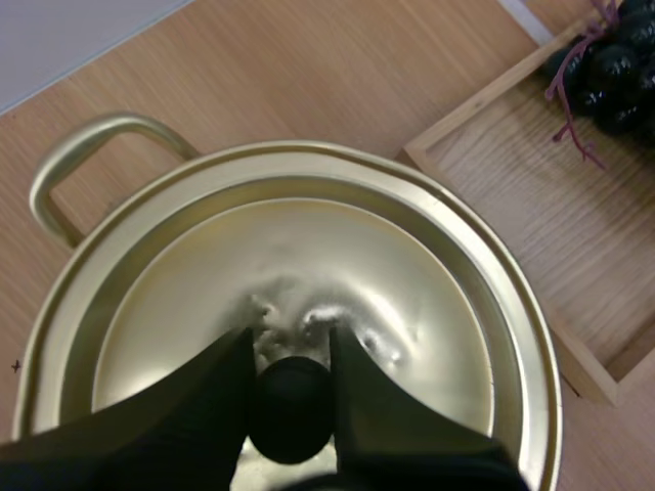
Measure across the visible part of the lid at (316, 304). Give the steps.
True size ≈ 16.1 cm
Edge pixels: (59, 279), (545, 327)
Size in pixels = √((545 - 59)² + (327 - 279)²) = 488 px
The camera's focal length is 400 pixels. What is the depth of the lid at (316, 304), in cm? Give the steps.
Depth = focal length × true size / size in pixels = 400 × 16.1 / 488 = 13.2 cm
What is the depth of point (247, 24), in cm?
22.7
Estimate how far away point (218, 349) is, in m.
0.107
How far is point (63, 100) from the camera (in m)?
0.211
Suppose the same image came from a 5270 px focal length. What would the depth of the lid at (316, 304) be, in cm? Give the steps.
Depth = focal length × true size / size in pixels = 5270 × 16.1 / 488 = 173.9 cm
